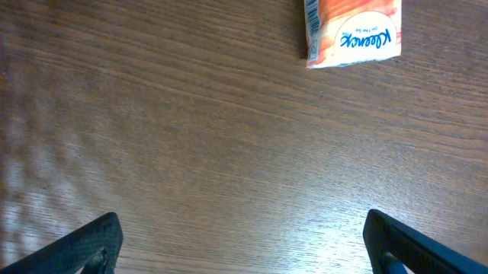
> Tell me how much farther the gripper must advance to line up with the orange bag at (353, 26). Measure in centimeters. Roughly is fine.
Ignoring sideways offset, the orange bag at (353, 26) is ahead of the fingertips along the approach axis by 8 cm.
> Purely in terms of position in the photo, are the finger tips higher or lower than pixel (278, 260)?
In the photo, the finger tips appear higher than pixel (278, 260).
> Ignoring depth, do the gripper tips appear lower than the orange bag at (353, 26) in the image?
Yes.
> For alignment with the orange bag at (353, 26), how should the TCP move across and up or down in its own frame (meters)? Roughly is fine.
To line the gripper up with the orange bag at (353, 26) in its own frame, it should move 0.06 m right and 0.07 m up.
